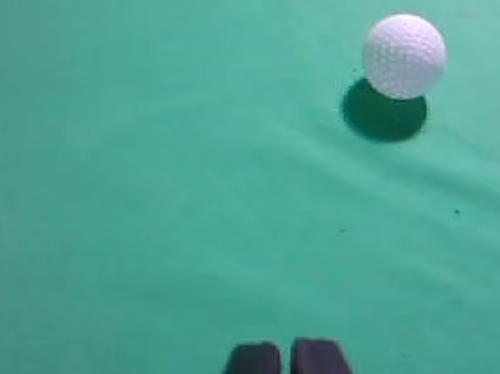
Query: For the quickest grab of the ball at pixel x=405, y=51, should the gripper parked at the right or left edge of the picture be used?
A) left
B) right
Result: B
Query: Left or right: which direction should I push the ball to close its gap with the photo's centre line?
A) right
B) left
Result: B
